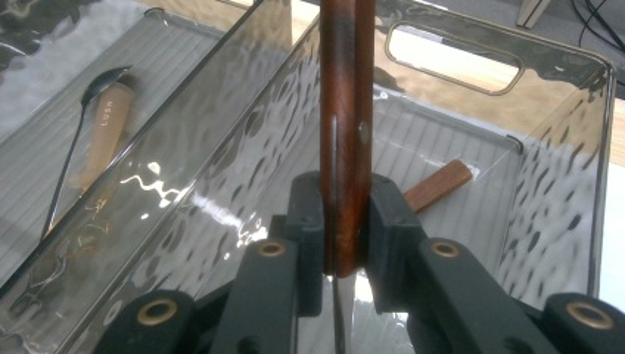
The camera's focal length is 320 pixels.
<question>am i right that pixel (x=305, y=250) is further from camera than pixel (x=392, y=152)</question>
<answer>No.</answer>
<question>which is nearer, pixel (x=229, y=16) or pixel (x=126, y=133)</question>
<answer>Pixel (x=126, y=133).</answer>
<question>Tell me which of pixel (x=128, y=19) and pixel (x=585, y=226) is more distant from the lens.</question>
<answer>Pixel (x=128, y=19).</answer>
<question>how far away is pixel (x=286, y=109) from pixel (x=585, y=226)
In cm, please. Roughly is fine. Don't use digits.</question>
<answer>Fifteen centimetres.</answer>
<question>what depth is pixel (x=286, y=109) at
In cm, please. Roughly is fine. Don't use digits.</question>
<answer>Nineteen centimetres.</answer>
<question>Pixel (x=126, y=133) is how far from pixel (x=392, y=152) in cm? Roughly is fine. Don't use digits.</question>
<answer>Nineteen centimetres.</answer>
